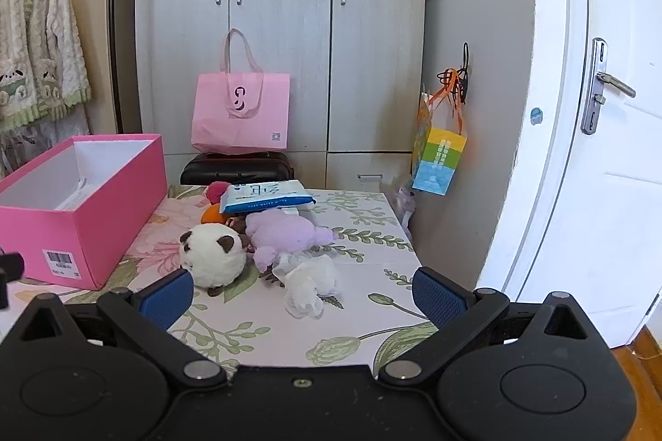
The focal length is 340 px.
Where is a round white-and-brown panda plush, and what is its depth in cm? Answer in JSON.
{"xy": [210, 251], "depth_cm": 34.4}
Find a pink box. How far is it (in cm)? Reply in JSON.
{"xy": [99, 205], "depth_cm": 34.7}
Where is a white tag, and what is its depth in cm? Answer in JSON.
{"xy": [61, 263], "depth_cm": 32.4}
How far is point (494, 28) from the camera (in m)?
0.656
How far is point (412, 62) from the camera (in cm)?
113.8
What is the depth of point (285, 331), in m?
0.323
